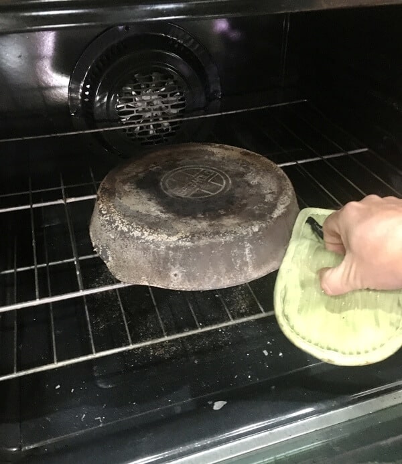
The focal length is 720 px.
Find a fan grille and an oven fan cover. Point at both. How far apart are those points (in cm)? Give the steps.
Fan grille: at (151, 106), depth ≈ 118.2 cm
Oven fan cover: at (145, 88), depth ≈ 116.5 cm
Difference across the image ≈ 2.8 cm
Depth difference = 118.2 - 116.5 = 1.7 cm
Distance = sqrt(difference across the image^2 + depth difference^2) = sqrt(2.8^2 + 1.7^2) = 3.3 cm
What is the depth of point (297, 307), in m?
0.892
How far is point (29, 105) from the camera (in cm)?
117.3
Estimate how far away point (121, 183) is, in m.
1.005
